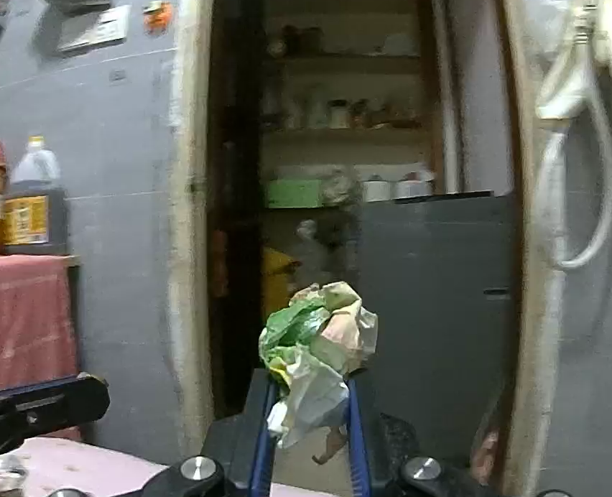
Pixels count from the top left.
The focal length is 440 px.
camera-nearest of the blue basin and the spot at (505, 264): not found
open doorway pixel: (353, 141)
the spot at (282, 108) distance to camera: 210 centimetres
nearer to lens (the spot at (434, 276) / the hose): the hose
